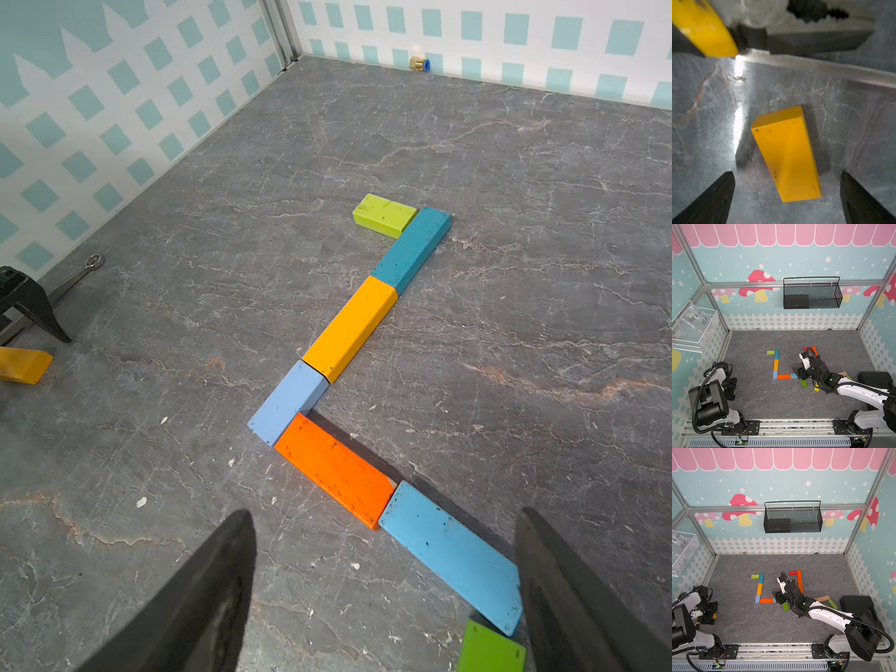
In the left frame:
Prompt: Tell me whether the teal block seen at (412,246) or the pale blue block seen at (287,403) is closer to the end effector's fingertips.
(A) the teal block
(B) the pale blue block
Response: B

Prompt: What is the two-direction offset between the gripper axis and the sky blue bar seen at (450,553)?
(A) 0.04 metres left, then 0.12 metres up
(B) 0.04 metres right, then 0.12 metres down
(C) 0.04 metres left, then 0.12 metres down
(D) 0.04 metres right, then 0.12 metres up
Response: B

Prompt: Is the amber block seen at (351,327) on the gripper's line, within 0.02 metres?
(A) Yes
(B) No
Response: B

Prompt: Question for the scene: gripper goes 0.1 metres ahead in its facing direction — is the amber block seen at (351,327) still beyond it?
(A) Yes
(B) No
Response: A

Prompt: How much reach is still needed along the approach axis to get level with the lime block seen at (384,213)?
(A) 0.31 metres
(B) 0.04 metres
(C) 0.16 metres
(D) 0.08 metres
Response: A

Prompt: Follow the gripper's pointing line: does it get within 0.038 metres of the lime block seen at (384,213)?
(A) No
(B) Yes
Response: B

